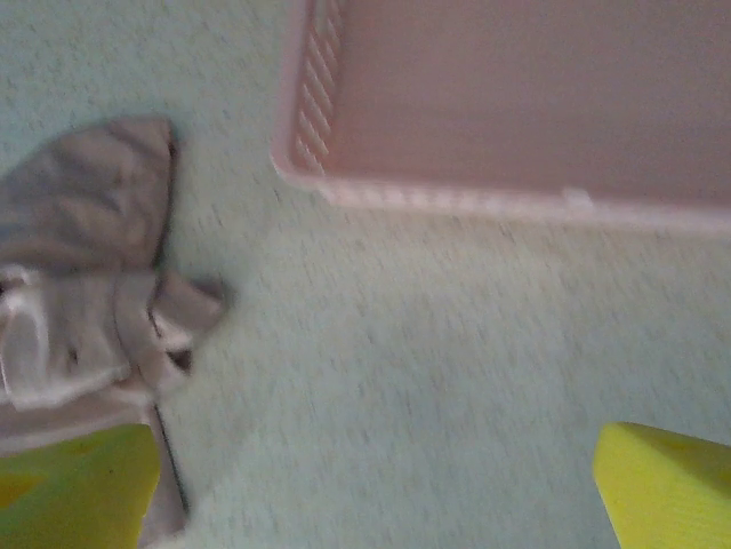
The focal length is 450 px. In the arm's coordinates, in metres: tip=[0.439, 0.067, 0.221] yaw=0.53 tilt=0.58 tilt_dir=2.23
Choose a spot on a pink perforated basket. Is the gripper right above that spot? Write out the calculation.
Pink perforated basket: at (529, 109)
Spot straight below the gripper: (400, 365)
Offset right in the image ≈ 0.092 m
Offset up in the image ≈ 0.171 m
Image right, in the arm's axes = (cos(yaw), sin(yaw)) = (cos(0.53), sin(0.53)) = (0.863, 0.506)
Image up, in the arm's axes = (-sin(yaw), cos(yaw)) = (-0.506, 0.863)
Move = offset right * image right + offset up * image up = 0.092 * (0.863, 0.506) + 0.171 * (-0.506, 0.863) = (-0.007, 0.194) m
Target = tip + move = (0.439, 0.067) + (-0.007, 0.194) = (0.432, 0.261) m
Distance to move = sqrt((-0.007)^2 + 0.194^2) = 0.194 m
Lined up (within 0.02 m)? 0.194 >= 0.02, so no
